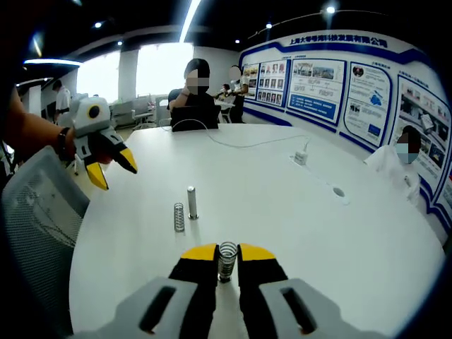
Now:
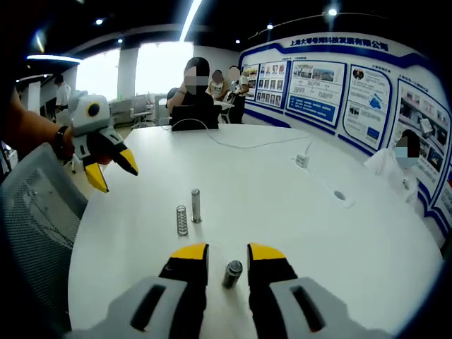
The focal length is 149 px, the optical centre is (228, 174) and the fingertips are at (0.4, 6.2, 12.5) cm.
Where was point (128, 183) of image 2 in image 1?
[128, 182]
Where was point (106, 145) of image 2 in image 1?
[106, 145]
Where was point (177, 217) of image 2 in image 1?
[174, 213]
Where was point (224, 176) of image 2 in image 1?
[222, 175]
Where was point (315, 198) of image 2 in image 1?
[312, 196]
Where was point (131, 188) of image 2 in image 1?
[130, 186]
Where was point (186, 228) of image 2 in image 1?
[183, 224]
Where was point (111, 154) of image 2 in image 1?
[112, 153]
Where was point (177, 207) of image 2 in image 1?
[175, 204]
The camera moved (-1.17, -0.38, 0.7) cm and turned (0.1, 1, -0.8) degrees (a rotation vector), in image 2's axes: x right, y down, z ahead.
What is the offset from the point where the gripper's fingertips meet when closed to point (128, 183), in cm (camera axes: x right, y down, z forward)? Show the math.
Same point in image 1: (128, 182)
Lens distortion: too large to triangulate
Estimated depth ≈ 27.4 cm
Right of the camera ≈ -21.7 cm
Down from the camera ≈ 2.0 cm
From the fingertips = (right, down, depth) - fingertips = (-21.7, 2.0, 27.4) - (0.4, 6.2, 12.5) = (-22.1, -4.2, 14.9) cm
Between the fingers? no
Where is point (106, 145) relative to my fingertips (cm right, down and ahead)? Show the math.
Same point in image 1: (106, 145)
Lens distortion: too large to triangulate
Estimated depth ≈ 18.1 cm
Right of the camera ≈ -20.0 cm
Down from the camera ≈ -4.8 cm
From the fingertips = (right, down, depth) - fingertips = (-20.0, -4.8, 18.1) - (0.4, 6.2, 12.5) = (-20.4, -11.0, 5.6) cm
Between the fingers? no
